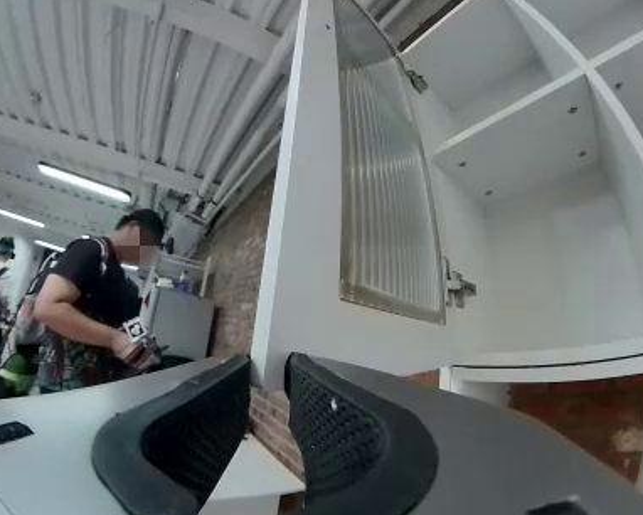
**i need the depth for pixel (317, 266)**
It's 13.6cm away.

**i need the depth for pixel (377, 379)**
It's 9.1cm away.

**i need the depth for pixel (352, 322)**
It's 14.9cm away.

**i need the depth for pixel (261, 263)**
It's 162.8cm away.

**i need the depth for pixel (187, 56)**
It's 125.2cm away.

